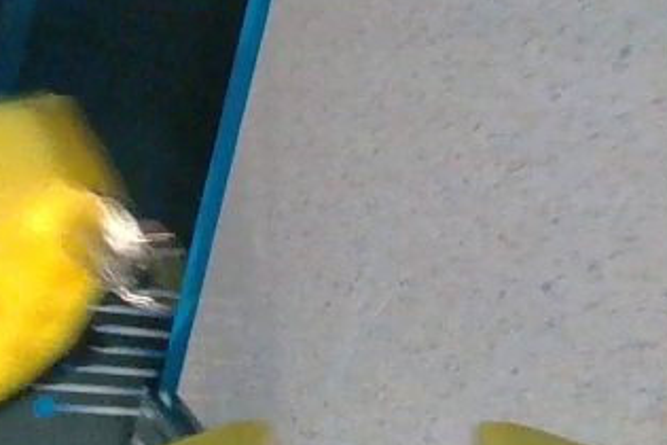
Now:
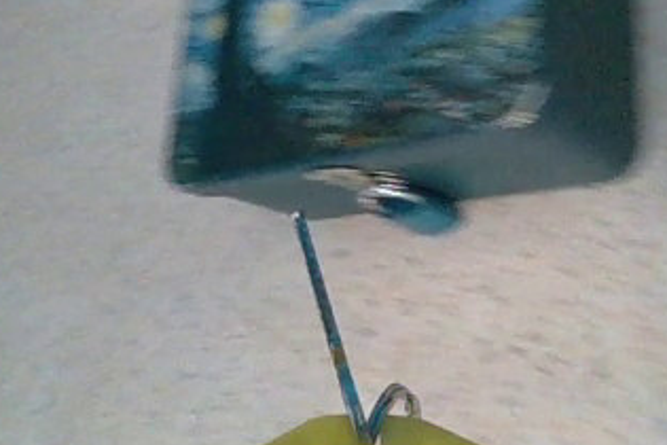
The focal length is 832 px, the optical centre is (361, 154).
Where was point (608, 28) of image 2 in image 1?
out of view
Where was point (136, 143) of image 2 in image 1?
[537, 33]
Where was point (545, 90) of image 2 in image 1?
out of view
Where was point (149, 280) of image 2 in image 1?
[566, 210]
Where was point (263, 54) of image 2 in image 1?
out of view
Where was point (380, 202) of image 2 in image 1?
out of view
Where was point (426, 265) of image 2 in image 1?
out of view
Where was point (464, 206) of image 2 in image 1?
out of view
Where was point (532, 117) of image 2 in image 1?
out of view
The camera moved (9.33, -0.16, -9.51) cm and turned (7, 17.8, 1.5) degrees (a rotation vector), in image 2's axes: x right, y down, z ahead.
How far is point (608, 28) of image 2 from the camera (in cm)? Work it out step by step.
In image 1: out of view, so can't triangulate
Depth by eye ≈ 27.7 cm
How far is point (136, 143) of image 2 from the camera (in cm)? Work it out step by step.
In image 1: (537, 33)
Lens distortion: small
Corrected for the turn = (537, 33) rotated by (-7, -17.8, -1.5) degrees = (273, 136)
Shift in x = 273 - 136 = 137 px
Pixels from centre = 273 - 361 = -88 px
Depth = (focal length * move right - pixels from centre * move ahead) / shift = (832 * 9.33 - (-88) * (-9.51)) / 137 = (7762.56 - 836.88) / 137 = 6925.68 / 137 = 50.6 cm
